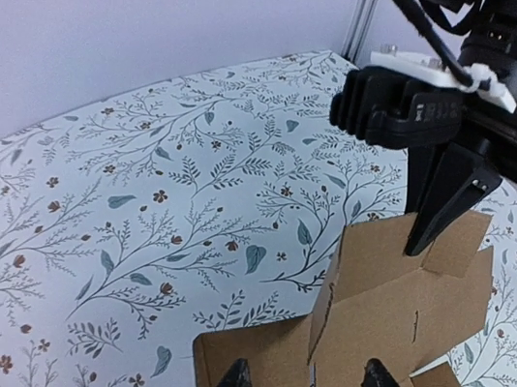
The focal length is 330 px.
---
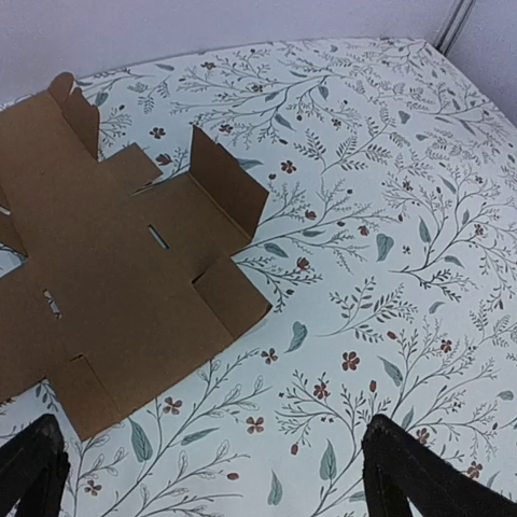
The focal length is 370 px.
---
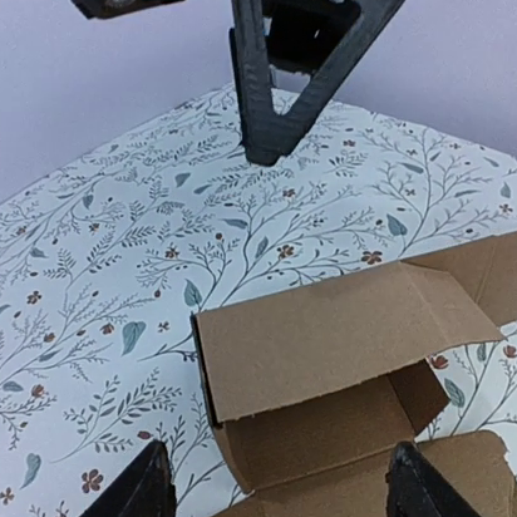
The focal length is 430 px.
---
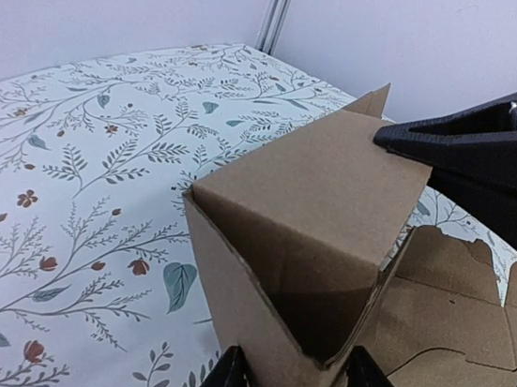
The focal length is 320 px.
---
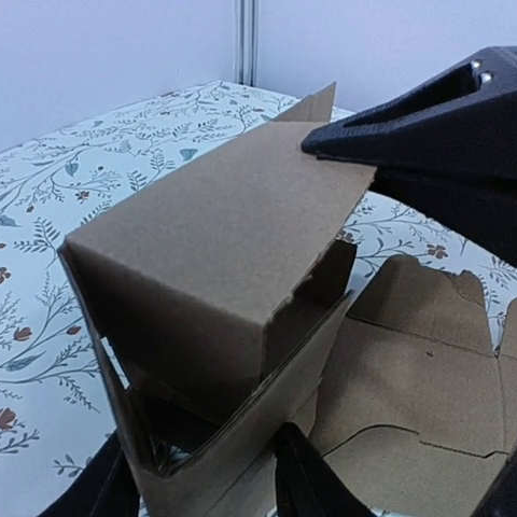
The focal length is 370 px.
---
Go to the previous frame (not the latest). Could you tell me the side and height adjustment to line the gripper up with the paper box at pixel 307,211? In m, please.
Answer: 0.003 to the right and 0.049 up
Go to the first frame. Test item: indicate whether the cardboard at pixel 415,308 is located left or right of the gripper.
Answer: right
